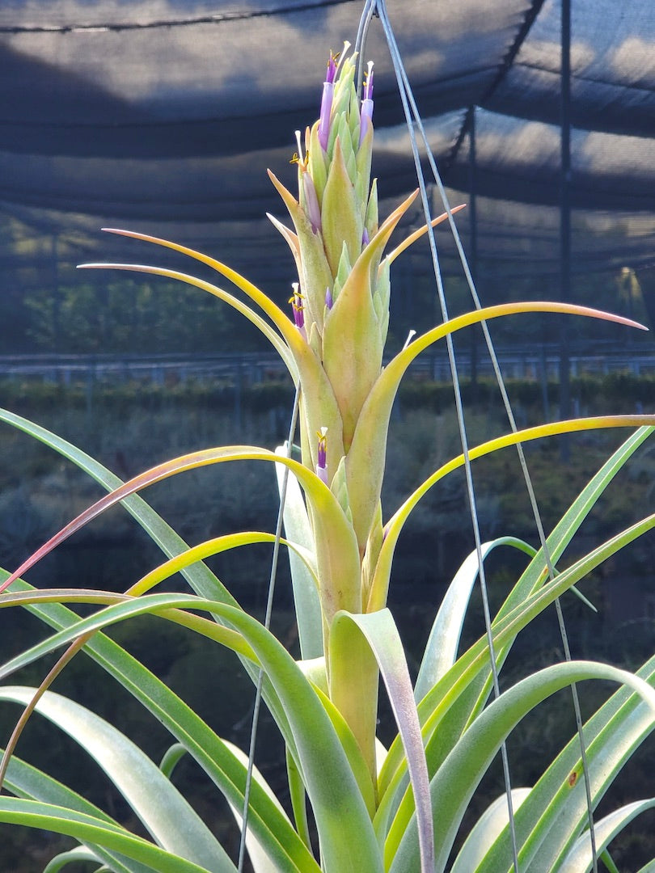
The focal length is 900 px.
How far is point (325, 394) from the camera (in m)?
0.446
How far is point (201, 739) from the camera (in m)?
0.480
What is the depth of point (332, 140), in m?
0.443
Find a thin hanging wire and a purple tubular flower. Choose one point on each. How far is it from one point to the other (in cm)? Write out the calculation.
Thin hanging wire: pixel (512, 423), depth ≈ 46.5 cm
Purple tubular flower: pixel (327, 103), depth ≈ 44.0 cm
Gap in the image plane ≈ 18.2 cm
Depth gap = 46.5 − 44.0 = 2.5 cm
Distance = √(gap in the image plane² + depth gap²) = √(18.2² + 2.5²) = 18.4 cm
